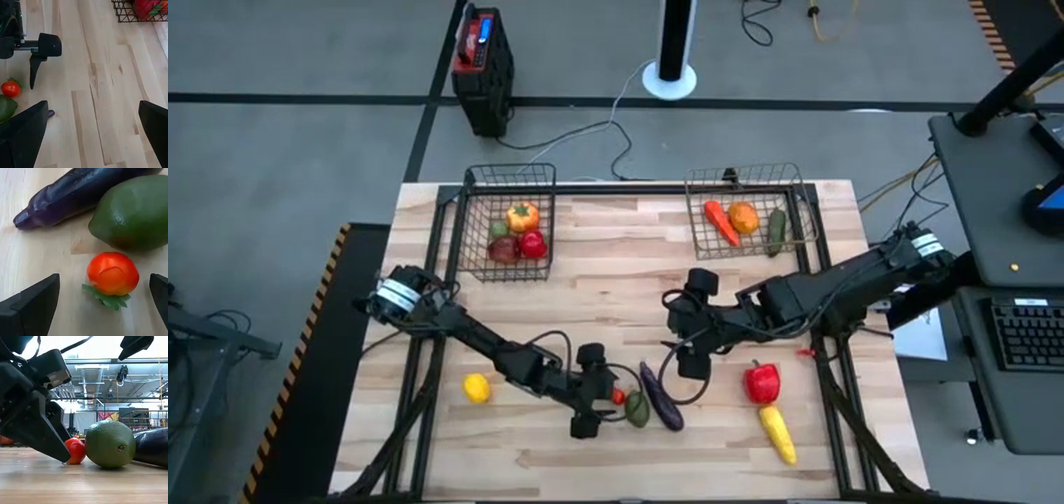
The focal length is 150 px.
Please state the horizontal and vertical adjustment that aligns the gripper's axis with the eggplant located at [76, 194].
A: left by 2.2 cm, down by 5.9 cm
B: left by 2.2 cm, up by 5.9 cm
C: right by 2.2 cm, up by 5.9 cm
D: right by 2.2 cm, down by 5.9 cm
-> B
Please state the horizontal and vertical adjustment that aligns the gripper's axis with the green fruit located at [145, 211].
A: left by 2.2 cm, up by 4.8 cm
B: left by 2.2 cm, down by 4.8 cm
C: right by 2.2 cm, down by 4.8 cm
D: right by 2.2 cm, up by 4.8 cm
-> D
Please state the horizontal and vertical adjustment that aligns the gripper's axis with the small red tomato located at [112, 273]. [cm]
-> Right by 0.2 cm, up by 1.4 cm
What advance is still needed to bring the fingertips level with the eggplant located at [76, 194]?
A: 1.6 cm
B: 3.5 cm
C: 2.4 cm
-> B
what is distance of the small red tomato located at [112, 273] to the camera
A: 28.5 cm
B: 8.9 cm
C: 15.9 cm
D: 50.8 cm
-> B
